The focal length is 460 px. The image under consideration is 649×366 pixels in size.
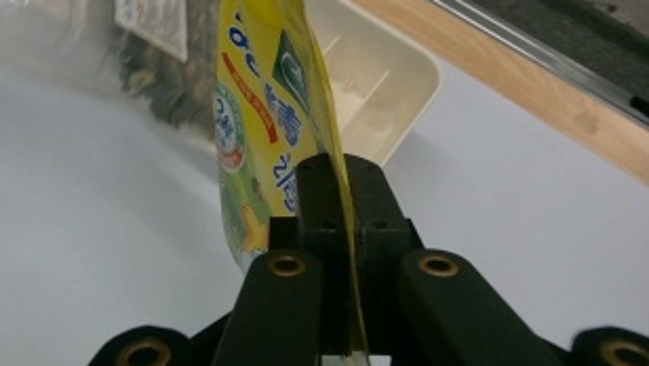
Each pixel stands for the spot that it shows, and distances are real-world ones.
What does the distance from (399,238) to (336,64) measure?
33.3 cm

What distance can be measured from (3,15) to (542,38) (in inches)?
52.38

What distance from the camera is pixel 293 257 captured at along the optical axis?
7.5 cm

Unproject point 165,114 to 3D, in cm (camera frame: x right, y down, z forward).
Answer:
(-10.1, -4.4, 28.2)

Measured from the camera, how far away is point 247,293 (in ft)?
0.218

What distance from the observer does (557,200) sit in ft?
1.358

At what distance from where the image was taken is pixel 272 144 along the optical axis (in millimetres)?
159

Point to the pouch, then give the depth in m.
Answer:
[264, 87], 0.143 m

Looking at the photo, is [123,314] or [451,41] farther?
[451,41]

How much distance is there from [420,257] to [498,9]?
136.9 centimetres

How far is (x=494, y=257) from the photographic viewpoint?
0.389 m

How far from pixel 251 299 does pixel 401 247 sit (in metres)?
0.029

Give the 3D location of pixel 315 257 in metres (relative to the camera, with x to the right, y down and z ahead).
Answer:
(-0.002, 0.012, 0.075)

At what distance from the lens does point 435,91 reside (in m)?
0.322

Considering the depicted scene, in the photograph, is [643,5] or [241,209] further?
[643,5]

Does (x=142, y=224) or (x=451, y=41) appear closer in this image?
(x=142, y=224)

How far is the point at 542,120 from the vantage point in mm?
462

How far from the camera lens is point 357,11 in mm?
336
